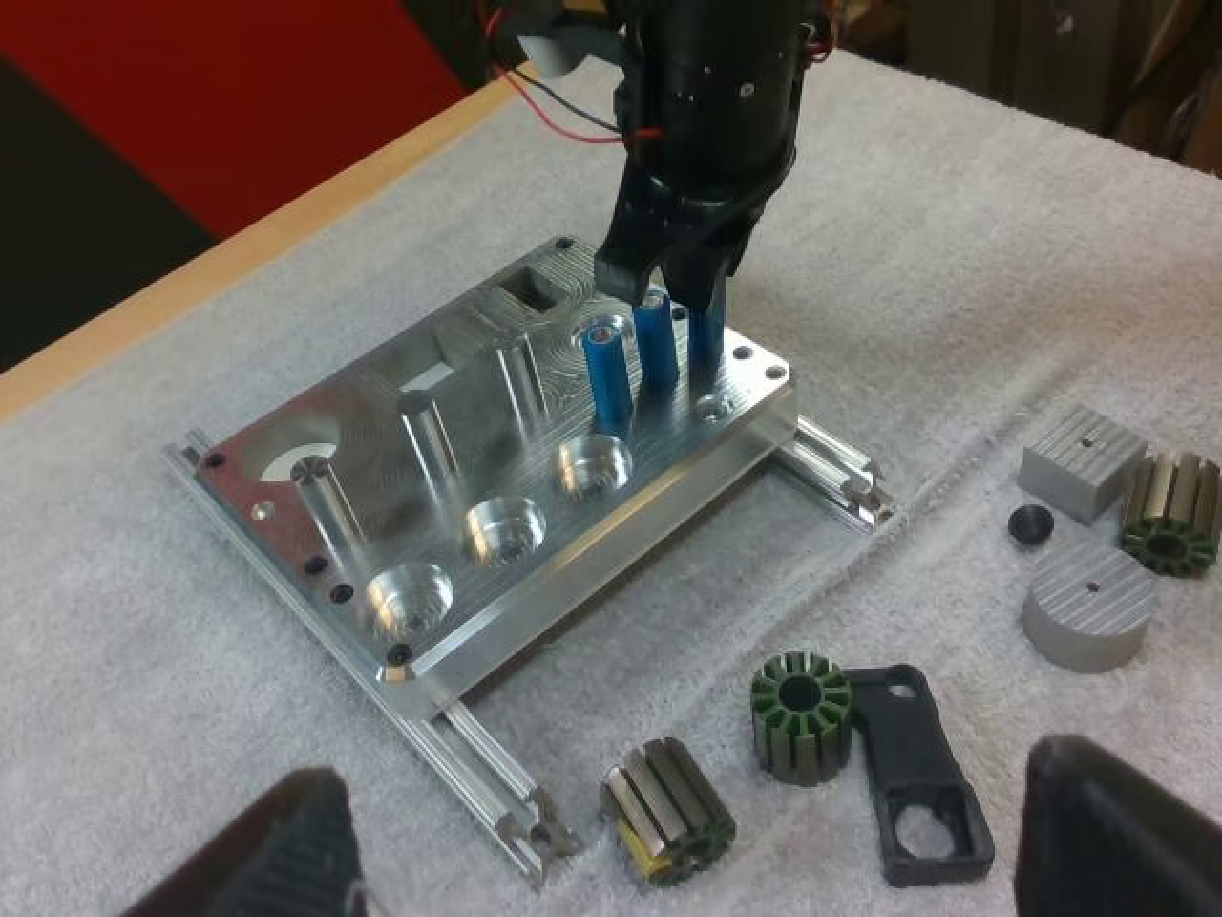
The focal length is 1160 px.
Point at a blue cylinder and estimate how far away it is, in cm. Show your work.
Pixel: (600, 342)
Endpoints: (599, 324), (617, 426)
Size in pixels = √((617 - 599)² + (426 - 324)²) = 104 px
True size ≈ 4.9 cm
Depth = focal length × true size / size in pixels = 1160 × 4.9 / 104 = 54.7 cm
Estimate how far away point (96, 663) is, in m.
0.551
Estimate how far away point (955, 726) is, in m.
0.473
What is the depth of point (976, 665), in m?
0.490
